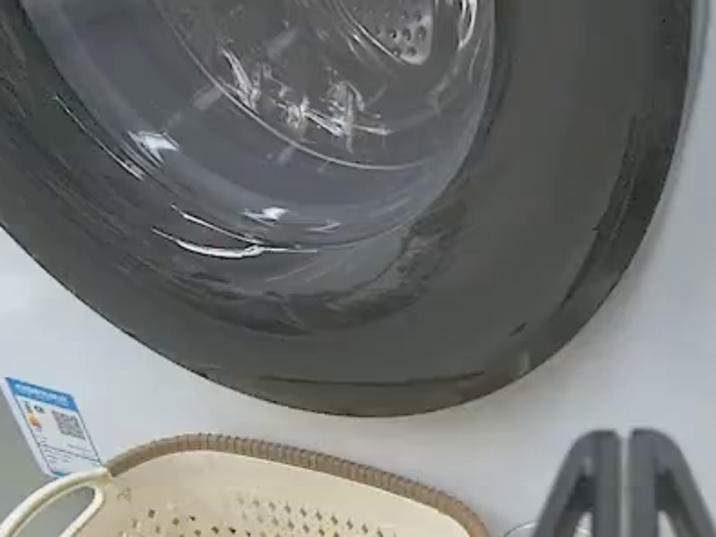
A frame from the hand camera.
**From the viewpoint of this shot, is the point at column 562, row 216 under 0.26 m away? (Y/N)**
N

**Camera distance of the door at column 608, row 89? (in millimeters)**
Approximately 376 mm.

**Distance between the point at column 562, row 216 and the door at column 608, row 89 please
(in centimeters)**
About 6.4 cm, straight-line.

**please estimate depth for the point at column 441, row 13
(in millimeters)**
Somewhere near 493 mm.

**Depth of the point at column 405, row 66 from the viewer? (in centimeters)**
51.9 cm, roughly.

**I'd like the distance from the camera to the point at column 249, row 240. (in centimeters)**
Looks like 57.7 cm.

